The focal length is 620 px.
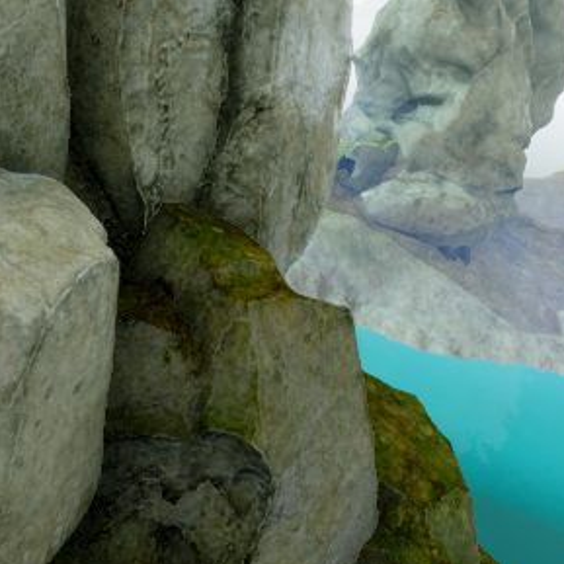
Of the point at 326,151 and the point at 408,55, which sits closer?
the point at 326,151

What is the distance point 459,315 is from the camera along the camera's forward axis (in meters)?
48.9

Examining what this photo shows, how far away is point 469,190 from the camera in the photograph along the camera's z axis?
176ft

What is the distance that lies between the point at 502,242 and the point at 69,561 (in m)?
52.2

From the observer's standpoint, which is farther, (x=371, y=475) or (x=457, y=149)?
(x=457, y=149)

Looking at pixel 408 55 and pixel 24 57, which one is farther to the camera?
pixel 408 55

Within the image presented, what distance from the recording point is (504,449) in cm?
4169

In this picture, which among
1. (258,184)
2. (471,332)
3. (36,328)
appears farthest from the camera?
(471,332)

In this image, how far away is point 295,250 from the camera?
1575 cm

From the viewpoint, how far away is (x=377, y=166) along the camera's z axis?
53457 mm

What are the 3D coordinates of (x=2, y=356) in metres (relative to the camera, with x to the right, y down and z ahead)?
(-3.02, 0.79, 6.52)

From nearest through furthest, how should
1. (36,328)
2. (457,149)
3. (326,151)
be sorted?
(36,328) → (326,151) → (457,149)

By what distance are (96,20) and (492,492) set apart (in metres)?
38.3

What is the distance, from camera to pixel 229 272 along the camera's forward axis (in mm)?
11037

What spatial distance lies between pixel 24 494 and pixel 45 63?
596 cm

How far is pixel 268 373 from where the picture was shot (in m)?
10.7

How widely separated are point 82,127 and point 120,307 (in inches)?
135

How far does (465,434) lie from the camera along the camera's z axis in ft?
138

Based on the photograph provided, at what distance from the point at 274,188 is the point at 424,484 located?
701 centimetres

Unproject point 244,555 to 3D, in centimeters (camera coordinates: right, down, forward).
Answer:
(-71, 431, 1094)

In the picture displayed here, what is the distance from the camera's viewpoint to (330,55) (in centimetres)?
1484

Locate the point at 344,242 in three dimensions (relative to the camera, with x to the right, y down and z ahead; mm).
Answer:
(4558, -3374, 50427)

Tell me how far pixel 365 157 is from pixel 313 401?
43.9 m
